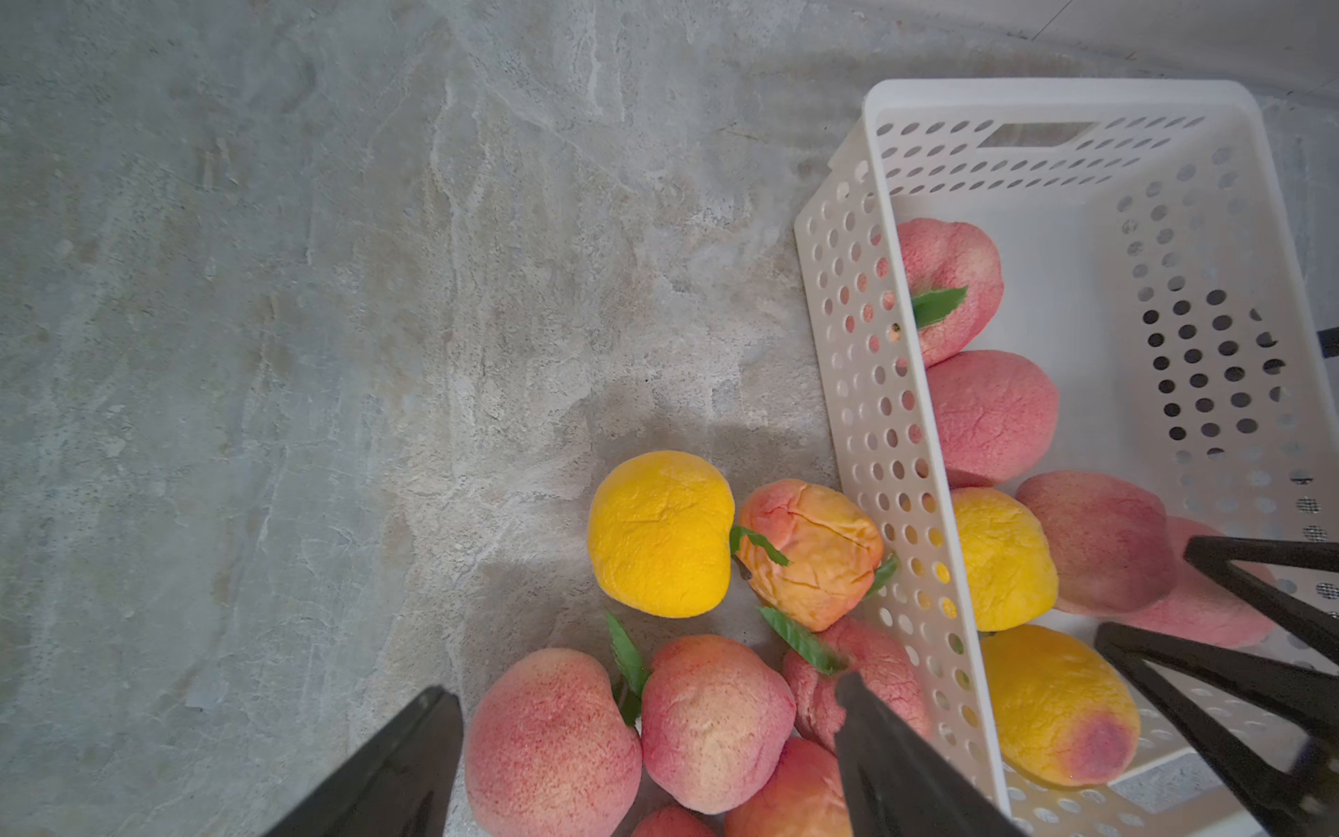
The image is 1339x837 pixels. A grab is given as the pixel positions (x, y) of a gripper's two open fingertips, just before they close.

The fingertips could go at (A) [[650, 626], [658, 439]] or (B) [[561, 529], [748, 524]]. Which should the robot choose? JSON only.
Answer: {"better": "A", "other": "blocked"}

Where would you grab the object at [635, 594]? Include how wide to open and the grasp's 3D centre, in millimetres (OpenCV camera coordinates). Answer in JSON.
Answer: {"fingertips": [[623, 628], [691, 432]], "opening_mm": 88, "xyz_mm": [2, 40, 215]}

